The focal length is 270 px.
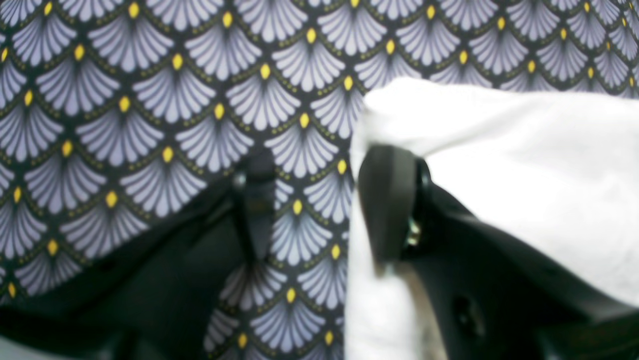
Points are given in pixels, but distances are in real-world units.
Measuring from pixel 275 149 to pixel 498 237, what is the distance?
3.48 inches

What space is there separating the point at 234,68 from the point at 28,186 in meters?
0.10

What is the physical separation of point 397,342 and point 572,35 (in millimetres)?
185

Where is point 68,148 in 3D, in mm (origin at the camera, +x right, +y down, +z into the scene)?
(-104, -14, 108)

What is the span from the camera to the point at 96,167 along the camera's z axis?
11.0 centimetres

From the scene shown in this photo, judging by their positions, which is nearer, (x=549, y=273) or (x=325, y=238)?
(x=549, y=273)

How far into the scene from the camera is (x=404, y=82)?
0.12 metres

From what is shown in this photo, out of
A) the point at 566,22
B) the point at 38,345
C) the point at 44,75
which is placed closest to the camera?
the point at 38,345

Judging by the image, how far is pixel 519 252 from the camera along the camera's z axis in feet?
0.20

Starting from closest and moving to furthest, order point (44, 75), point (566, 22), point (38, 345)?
point (38, 345)
point (44, 75)
point (566, 22)

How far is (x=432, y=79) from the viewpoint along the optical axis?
0.441 feet

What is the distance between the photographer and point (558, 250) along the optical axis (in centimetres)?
11.7

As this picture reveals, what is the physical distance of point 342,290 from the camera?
124 millimetres

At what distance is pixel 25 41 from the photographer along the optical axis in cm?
10.6

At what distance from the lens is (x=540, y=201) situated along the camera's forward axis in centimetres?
12.0

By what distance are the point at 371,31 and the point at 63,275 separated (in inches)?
6.65

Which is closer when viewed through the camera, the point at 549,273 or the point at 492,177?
the point at 549,273

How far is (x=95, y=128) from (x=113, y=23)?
1.73 inches

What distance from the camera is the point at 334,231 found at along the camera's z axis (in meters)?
0.12

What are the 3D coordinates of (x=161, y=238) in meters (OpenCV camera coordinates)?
(-0.039, 0.013, 0.065)

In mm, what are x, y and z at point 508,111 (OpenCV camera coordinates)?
(84, -32, 123)

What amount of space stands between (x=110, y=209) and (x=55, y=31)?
76mm
